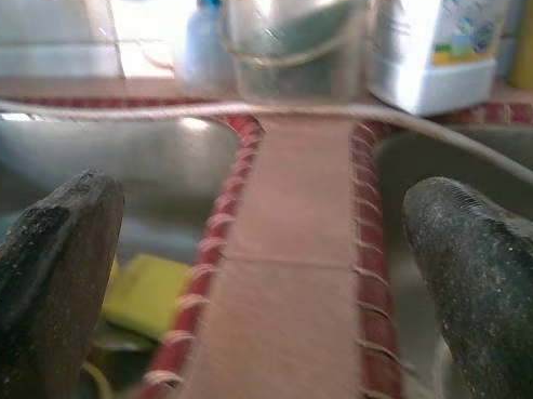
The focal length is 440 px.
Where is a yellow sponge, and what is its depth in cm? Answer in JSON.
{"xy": [138, 303], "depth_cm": 35.1}
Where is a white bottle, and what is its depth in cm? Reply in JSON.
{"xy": [444, 1], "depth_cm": 27.9}
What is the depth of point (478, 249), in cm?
7.4
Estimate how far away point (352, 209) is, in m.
0.23
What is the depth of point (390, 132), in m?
0.33
